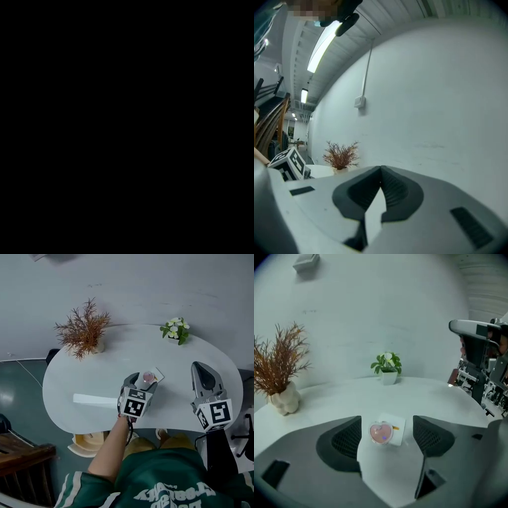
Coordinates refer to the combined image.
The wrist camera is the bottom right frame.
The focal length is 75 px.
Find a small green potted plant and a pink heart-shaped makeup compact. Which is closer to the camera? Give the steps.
Small green potted plant: pixel (387, 367), depth ≈ 31.2 cm
Pink heart-shaped makeup compact: pixel (380, 432), depth ≈ 14.7 cm
Comparison: 14.7 < 31.2
Closer: pink heart-shaped makeup compact
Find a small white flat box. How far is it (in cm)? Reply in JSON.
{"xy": [397, 427], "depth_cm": 16.7}
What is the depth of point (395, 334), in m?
0.355
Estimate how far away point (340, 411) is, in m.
0.196
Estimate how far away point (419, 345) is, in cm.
46.2
